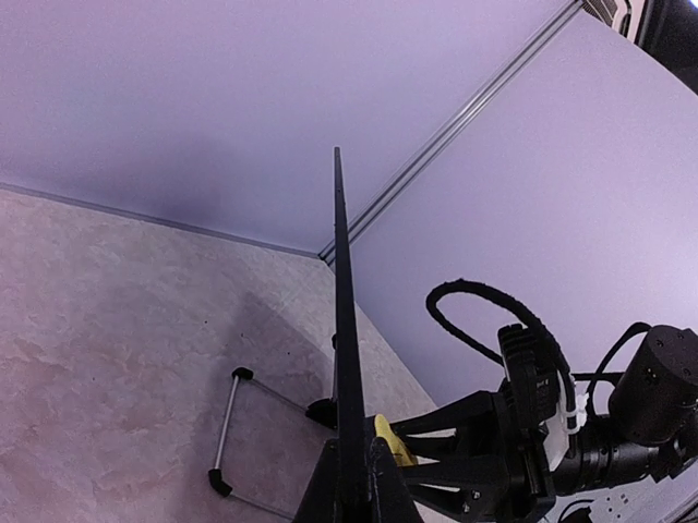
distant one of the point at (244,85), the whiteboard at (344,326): The point at (244,85)
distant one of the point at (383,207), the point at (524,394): The point at (383,207)
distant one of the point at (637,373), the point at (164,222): The point at (164,222)
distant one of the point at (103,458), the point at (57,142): The point at (57,142)
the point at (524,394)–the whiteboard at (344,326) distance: 11.0 centimeters
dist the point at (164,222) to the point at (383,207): 53.3 centimeters
